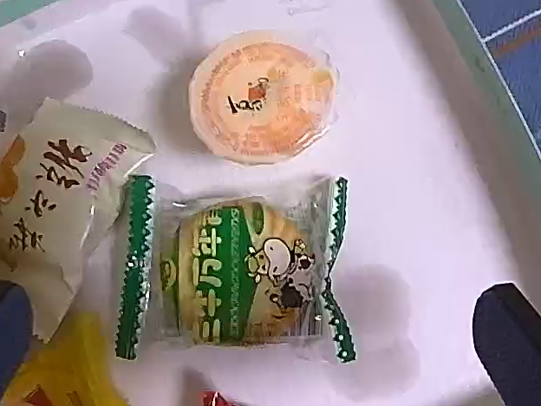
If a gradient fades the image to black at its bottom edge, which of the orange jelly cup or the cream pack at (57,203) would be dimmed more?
the cream pack
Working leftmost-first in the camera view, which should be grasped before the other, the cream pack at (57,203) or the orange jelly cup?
the cream pack
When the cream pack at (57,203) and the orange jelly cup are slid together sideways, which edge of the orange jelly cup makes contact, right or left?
left
